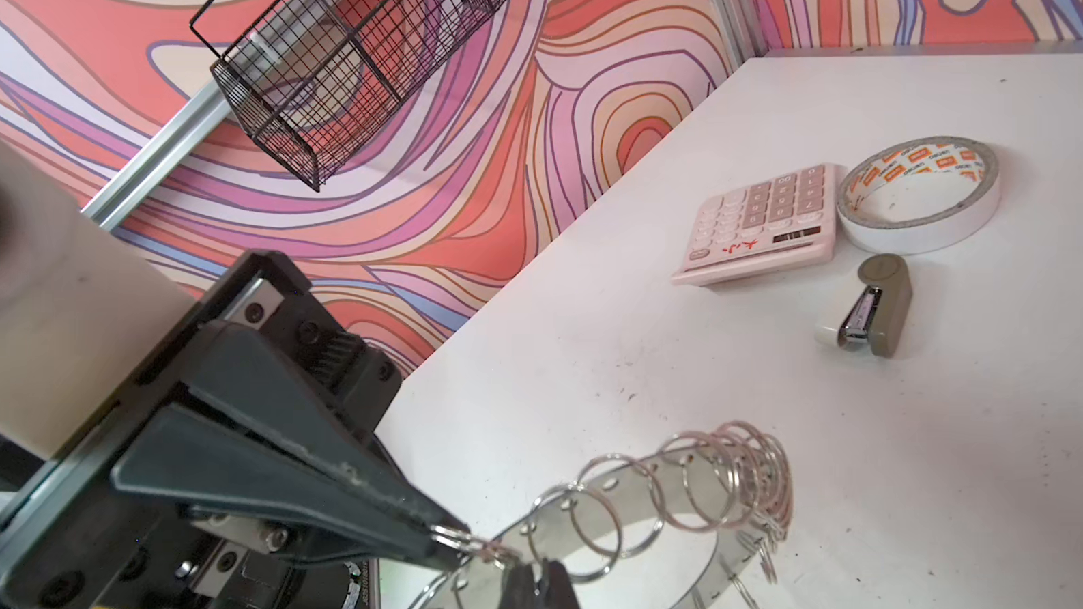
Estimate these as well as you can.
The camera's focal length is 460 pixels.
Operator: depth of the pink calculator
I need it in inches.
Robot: That's 15.3 inches.
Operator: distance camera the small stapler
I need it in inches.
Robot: Maybe 11.7 inches.
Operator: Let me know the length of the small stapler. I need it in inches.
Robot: Roughly 2.4 inches at its longest.
